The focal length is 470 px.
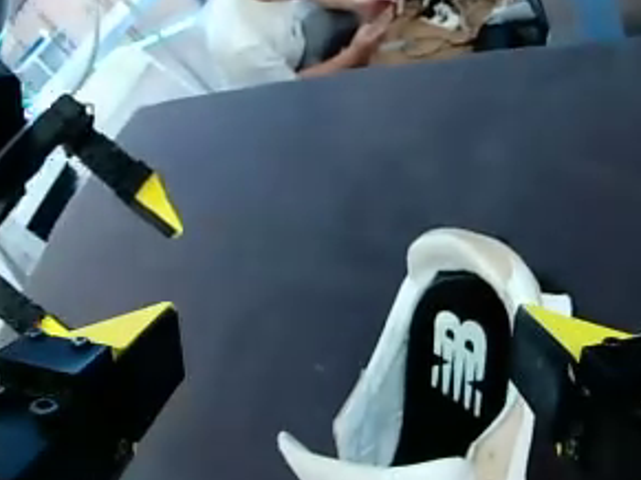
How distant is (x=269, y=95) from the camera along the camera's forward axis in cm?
65.7

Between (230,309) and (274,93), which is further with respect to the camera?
(274,93)

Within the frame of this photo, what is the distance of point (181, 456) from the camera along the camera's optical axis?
39.6 centimetres

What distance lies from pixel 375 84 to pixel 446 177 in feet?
0.612

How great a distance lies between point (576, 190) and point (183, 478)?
1.362ft

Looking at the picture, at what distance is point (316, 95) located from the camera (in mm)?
586

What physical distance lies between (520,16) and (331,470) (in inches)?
47.41

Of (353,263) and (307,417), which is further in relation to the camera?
(353,263)

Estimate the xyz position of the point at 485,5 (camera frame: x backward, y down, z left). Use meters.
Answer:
(-1.680, -0.959, -0.697)

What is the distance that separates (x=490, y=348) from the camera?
0.238 m

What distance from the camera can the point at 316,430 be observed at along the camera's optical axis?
34.2 cm

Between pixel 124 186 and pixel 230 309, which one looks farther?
pixel 230 309

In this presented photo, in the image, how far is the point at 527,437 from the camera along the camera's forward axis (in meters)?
0.185

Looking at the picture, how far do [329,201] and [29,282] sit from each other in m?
0.716

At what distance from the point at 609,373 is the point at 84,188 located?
1019mm

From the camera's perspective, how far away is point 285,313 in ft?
1.387

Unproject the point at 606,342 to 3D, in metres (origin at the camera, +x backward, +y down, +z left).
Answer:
(-0.077, 0.023, -0.054)

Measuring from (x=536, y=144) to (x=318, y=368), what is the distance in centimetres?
25.8

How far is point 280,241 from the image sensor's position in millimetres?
475

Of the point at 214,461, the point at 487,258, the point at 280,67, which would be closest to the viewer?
the point at 487,258

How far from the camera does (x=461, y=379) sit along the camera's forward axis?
9.64 inches

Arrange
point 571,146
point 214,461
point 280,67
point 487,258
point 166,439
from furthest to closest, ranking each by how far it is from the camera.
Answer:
point 280,67, point 166,439, point 214,461, point 571,146, point 487,258

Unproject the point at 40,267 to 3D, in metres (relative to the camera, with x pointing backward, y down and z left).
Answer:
(-0.827, 0.084, 0.563)
